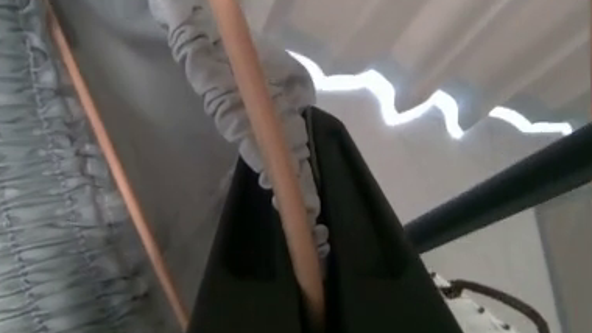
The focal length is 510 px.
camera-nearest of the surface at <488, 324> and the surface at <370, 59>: the surface at <488, 324>
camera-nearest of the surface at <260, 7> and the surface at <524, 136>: the surface at <260, 7>
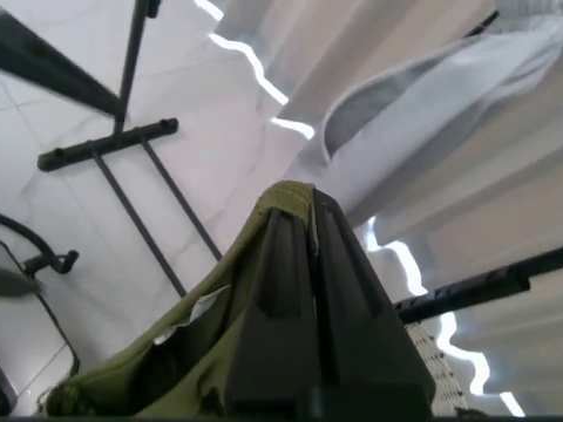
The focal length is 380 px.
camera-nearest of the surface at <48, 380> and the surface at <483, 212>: the surface at <48, 380>
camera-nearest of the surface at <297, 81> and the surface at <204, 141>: the surface at <204, 141>
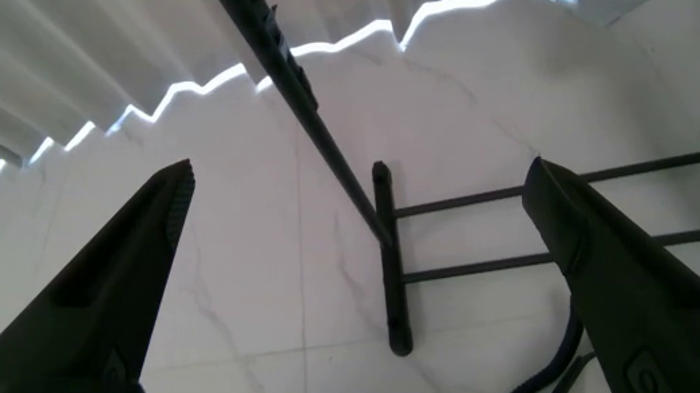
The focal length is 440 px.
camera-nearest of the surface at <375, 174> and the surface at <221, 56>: the surface at <375, 174>
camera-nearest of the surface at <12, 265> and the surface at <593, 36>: the surface at <593, 36>
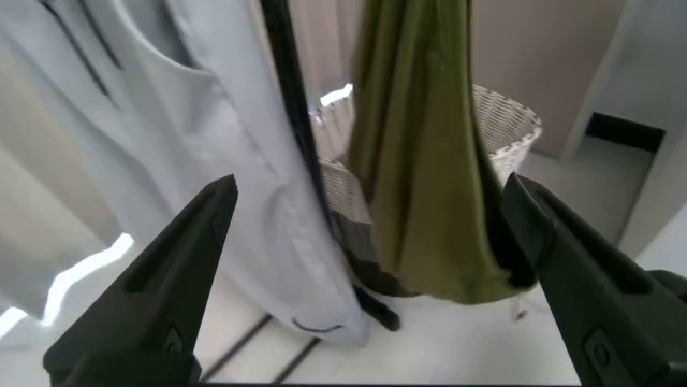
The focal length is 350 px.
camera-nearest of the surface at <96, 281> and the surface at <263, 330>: the surface at <263, 330>
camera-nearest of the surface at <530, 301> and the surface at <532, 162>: the surface at <530, 301>
